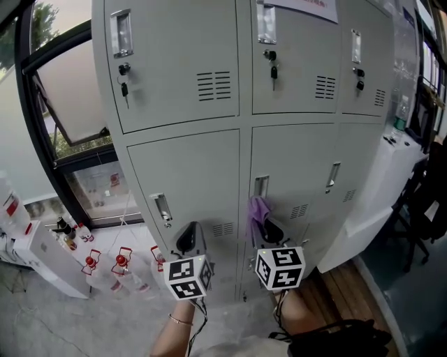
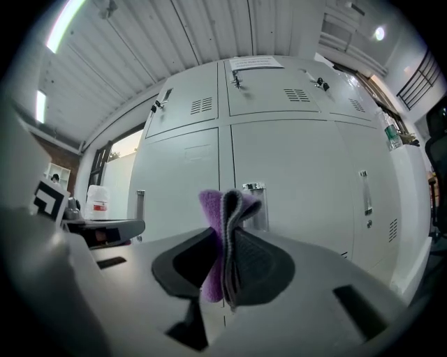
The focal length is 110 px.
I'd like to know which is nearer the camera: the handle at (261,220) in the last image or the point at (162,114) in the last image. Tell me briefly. Going with the handle at (261,220) in the last image.
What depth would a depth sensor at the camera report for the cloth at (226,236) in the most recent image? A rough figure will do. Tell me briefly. 4 inches from the camera.
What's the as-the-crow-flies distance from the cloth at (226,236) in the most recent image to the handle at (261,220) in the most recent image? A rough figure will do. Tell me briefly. Approximately 4 inches.
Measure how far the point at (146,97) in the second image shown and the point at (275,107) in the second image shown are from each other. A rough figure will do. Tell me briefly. Approximately 75 inches.
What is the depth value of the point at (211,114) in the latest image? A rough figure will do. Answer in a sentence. Its depth is about 10 inches.
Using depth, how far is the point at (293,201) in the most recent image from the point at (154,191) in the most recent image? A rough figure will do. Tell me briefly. Around 12 inches, point to point.
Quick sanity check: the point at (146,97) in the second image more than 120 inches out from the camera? no
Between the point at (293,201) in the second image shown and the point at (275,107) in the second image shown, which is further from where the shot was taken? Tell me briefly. Probably the point at (275,107) in the second image shown.
